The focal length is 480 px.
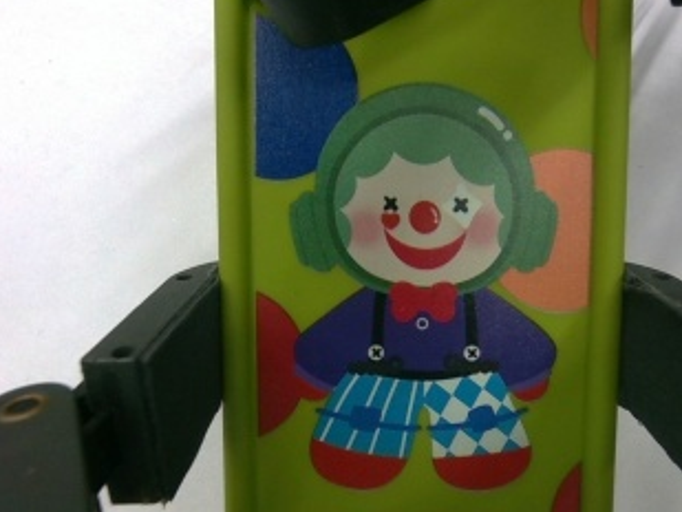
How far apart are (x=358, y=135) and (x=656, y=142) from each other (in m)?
0.173

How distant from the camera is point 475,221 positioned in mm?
80

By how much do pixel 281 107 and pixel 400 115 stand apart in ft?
0.066

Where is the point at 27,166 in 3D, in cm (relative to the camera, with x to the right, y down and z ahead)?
(-13.7, -3.9, 21.9)

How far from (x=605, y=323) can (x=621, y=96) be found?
38mm

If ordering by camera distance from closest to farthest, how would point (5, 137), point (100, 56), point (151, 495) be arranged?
point (151, 495) → point (5, 137) → point (100, 56)

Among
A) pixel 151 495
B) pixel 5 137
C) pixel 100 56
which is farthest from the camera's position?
pixel 100 56

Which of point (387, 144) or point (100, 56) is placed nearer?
point (387, 144)

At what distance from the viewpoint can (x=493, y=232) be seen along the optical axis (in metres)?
0.080

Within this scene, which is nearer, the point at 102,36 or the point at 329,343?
the point at 329,343

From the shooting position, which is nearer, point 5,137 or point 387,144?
point 387,144

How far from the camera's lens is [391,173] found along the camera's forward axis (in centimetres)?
8.1

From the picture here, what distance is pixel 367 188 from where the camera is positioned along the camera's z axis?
0.081 meters

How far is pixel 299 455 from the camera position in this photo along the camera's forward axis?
0.281 ft

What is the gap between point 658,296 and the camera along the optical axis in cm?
7.1

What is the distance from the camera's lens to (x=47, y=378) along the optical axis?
164mm

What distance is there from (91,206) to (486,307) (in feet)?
0.584

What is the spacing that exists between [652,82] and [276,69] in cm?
20.7

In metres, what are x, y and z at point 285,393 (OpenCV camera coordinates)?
(-0.009, 0.024, 0.085)

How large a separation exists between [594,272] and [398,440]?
0.045 metres

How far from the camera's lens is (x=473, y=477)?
0.272ft

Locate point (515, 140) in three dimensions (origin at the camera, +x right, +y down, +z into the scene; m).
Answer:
(0.029, -0.019, 0.078)

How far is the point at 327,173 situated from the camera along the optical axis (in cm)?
8.2
